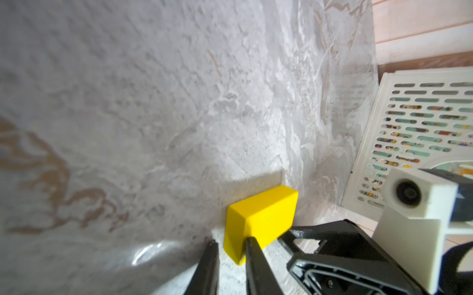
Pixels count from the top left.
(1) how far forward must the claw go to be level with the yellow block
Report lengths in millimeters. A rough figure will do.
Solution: ~8 millimeters
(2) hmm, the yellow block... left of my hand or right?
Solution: right
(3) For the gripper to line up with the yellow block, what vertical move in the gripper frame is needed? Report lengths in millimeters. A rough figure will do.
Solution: up: 11 millimeters
